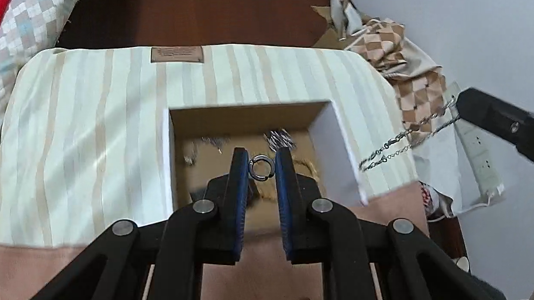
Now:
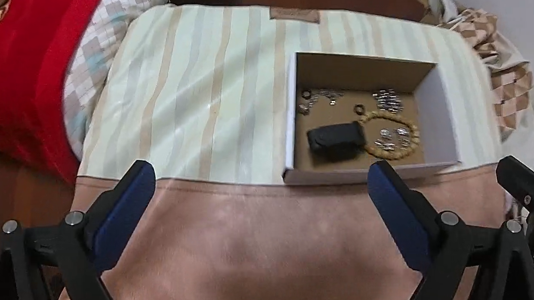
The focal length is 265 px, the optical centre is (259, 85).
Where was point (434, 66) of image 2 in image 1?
[327, 103]
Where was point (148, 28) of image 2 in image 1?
[34, 78]
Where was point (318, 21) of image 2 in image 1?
[202, 59]
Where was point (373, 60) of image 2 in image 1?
[255, 106]
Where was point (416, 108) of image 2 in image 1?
[312, 144]
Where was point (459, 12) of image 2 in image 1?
[364, 23]
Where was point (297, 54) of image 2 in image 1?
[171, 111]
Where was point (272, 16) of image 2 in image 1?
[152, 59]
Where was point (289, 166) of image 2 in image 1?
hidden
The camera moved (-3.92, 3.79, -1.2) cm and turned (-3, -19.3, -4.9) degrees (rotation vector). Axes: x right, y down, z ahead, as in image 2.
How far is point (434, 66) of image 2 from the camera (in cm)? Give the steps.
In image 1: (327, 103)
Lens distortion: too large to triangulate
Estimated depth ≈ 26.0 cm
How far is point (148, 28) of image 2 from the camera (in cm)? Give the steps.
In image 1: (34, 78)
Lens distortion: too large to triangulate
Estimated depth ≈ 37.9 cm
